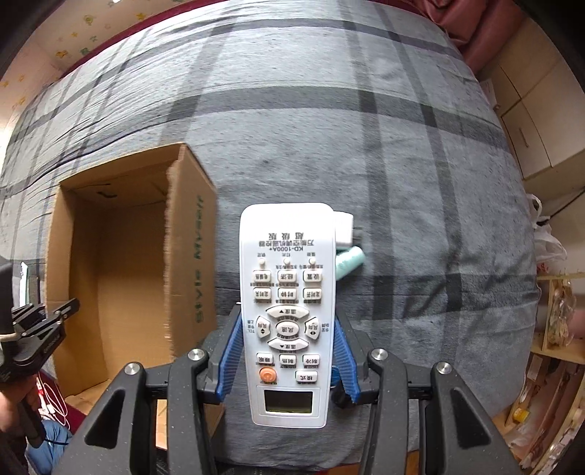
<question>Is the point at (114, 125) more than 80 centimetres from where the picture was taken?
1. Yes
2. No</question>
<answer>2</answer>
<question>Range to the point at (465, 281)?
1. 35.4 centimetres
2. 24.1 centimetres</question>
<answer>2</answer>
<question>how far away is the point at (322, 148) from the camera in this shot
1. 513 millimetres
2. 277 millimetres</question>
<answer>2</answer>
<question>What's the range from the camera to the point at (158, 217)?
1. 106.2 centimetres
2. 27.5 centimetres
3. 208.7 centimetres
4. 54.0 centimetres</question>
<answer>2</answer>
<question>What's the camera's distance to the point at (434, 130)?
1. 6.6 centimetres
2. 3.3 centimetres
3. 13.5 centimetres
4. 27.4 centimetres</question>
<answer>4</answer>
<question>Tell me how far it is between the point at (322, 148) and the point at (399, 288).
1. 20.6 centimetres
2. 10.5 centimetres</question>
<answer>1</answer>
